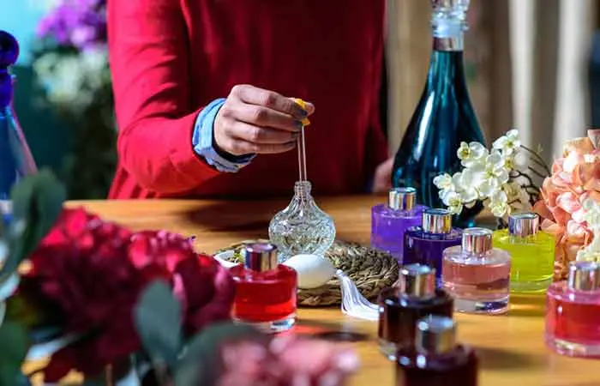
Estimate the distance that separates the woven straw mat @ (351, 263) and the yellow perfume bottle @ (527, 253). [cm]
20.4cm or so.
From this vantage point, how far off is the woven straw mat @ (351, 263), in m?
Roughly 1.828m.
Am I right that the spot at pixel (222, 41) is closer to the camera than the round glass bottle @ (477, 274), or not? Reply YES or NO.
NO
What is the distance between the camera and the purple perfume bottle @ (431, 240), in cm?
The depth is 176.8cm.
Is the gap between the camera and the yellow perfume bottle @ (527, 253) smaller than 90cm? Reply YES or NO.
NO
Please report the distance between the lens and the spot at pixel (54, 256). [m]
Depth: 1.287m.
